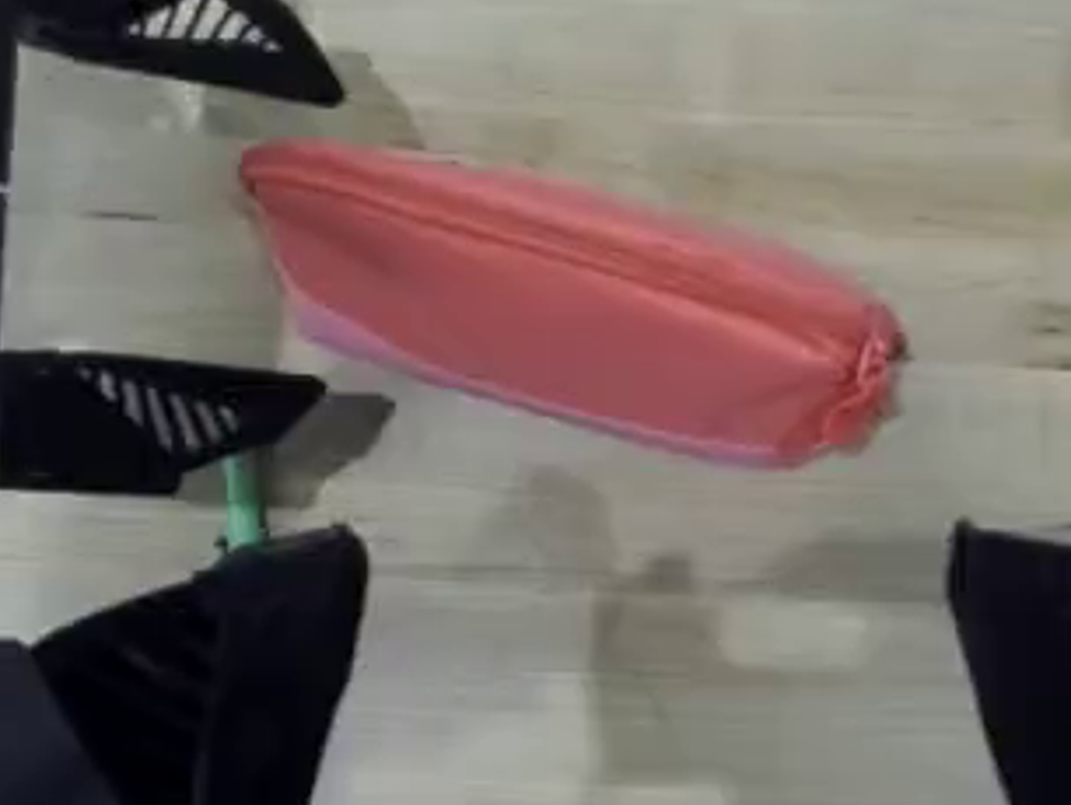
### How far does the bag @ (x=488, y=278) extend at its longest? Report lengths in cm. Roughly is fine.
21

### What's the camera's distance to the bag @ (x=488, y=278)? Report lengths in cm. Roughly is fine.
41

